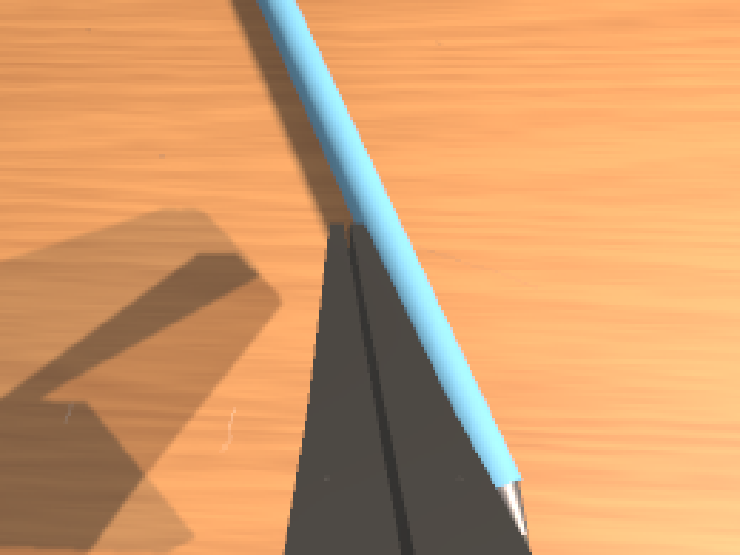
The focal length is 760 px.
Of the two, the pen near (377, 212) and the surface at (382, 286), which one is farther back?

The pen near (377, 212)

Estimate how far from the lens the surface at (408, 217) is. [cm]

15.4 centimeters

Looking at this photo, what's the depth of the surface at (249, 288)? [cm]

14.7 centimeters

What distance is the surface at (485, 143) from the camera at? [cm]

16.1 centimeters

